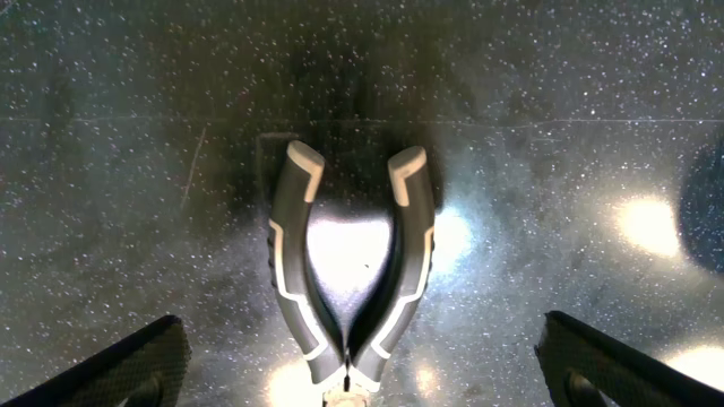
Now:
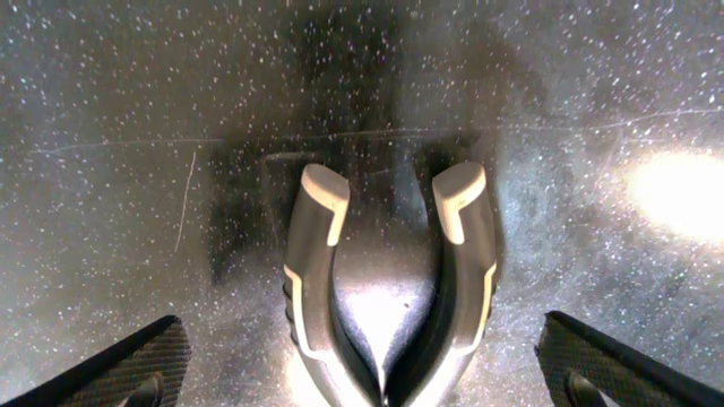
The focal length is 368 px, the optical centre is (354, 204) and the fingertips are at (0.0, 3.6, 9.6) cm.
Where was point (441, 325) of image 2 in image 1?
[393, 279]
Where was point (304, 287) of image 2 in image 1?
[285, 236]
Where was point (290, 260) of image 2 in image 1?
[274, 215]
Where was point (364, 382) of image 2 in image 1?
[330, 330]
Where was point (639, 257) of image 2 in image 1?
[550, 233]
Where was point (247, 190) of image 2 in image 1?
[243, 161]
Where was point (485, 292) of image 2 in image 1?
[426, 248]
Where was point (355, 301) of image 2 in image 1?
[325, 260]
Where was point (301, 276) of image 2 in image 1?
[283, 227]
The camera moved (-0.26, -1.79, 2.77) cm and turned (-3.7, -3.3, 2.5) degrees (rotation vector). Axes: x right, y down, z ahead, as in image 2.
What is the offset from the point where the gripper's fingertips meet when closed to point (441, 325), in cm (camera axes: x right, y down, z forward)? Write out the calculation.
In image 1: (393, 279)
Lens distortion: small
With the camera's turn undone = (393, 279) rotated by (3.7, 3.3, -2.5) degrees = (417, 253)
Disparity in y = 253 - 325 = -72 px
Pixels from centre = 253 - 204 = 49 px
Depth = (focal length * move down - pixels from centre * move ahead) / disparity = (368 * (-1.79) - 49 * 2.77) / (-72) = (-658.72 - 135.73) / (-72) = -794.45 / (-72) = 11.0 cm
Right of the camera = (x - centre x) * depth / focal length = (441 - 354) * 11.0 / 368 = 2.6 cm
Down from the camera = (y - centre y) * depth / focal length = (325 - 204) * 11.0 / 368 = 3.6 cm
From the fingertips = (right, down, depth) - fingertips = (2.6, 3.6, 11.0) - (0.0, 3.6, 9.6) = (2.6, 0.0, 1.4) cm
Between the fingers? maybe
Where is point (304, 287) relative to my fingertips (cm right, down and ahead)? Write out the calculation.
In image 1: (285, 236)
Lens distortion: small
With the camera's turn undone = (285, 236) rotated by (3.7, 3.3, -2.5) degrees = (308, 214)
Disparity in y = 214 - 287 = -73 px
Pixels from centre = 214 - 204 = 10 px
Depth = (focal length * move down - pixels from centre * move ahead) / disparity = (368 * (-1.79) - 10 * 2.77) / (-73) = (-658.72 - 27.7) / (-73) = -686.42 / (-73) = 9.4 cm
Right of the camera = (x - centre x) * depth / focal length = (304 - 354) * 9.4 / 368 = -1.3 cm
Down from the camera = (y - centre y) * depth / focal length = (287 - 204) * 9.4 / 368 = 2.1 cm
From the fingertips = (right, down, depth) - fingertips = (-1.3, 2.1, 9.4) - (0.0, 3.6, 9.6) = (-1.3, -1.5, -0.2) cm
Between the fingers? maybe
